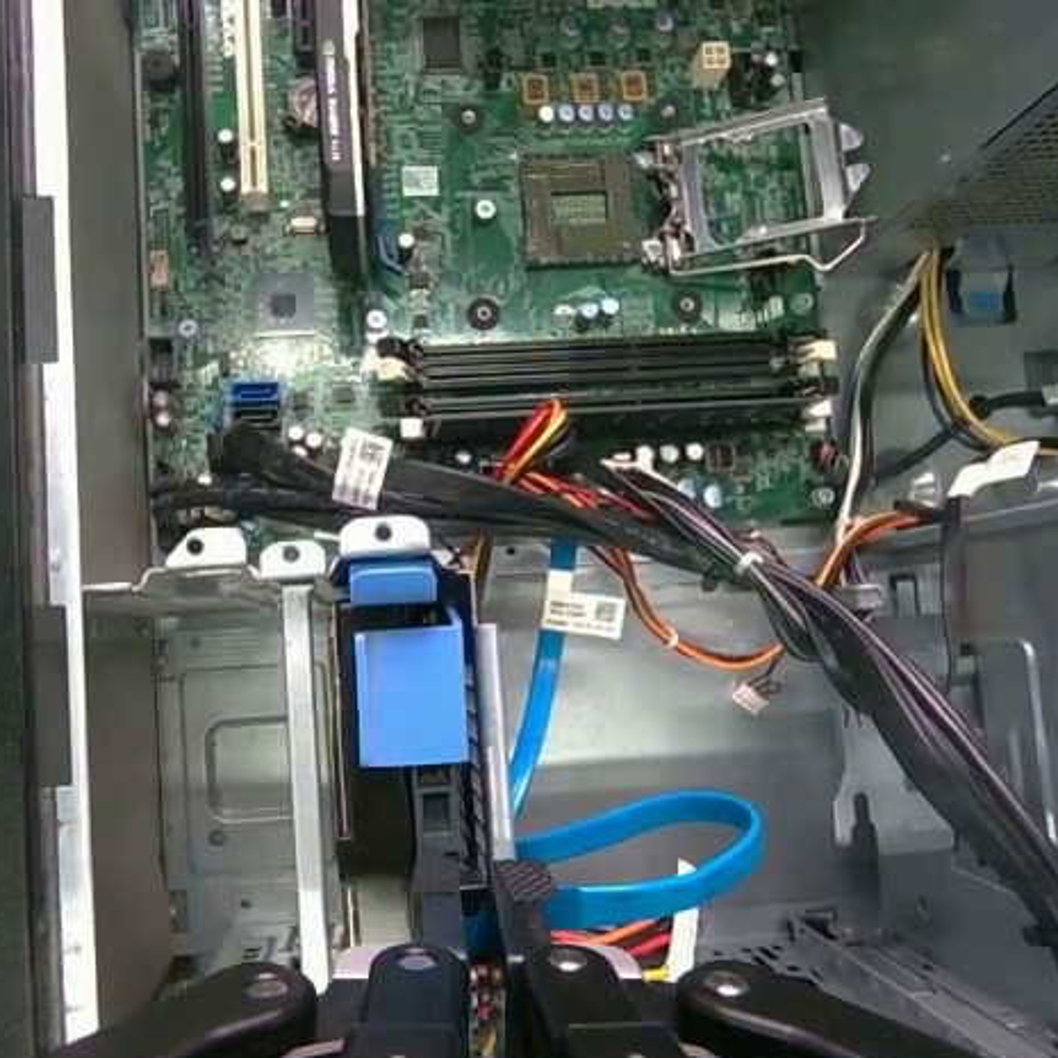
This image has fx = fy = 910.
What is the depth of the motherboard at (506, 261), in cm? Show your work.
Actual size: about 22.4 cm
Opposite edges: (144, 261), (770, 261)
Apparent size = 770 - 144 = 626 px
Distance from the camera = focal length * actual size / apparent size = 910 * 22.4 / 626 = 32.6 cm
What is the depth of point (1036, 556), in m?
0.230
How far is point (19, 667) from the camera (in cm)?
15.4
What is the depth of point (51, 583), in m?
0.161
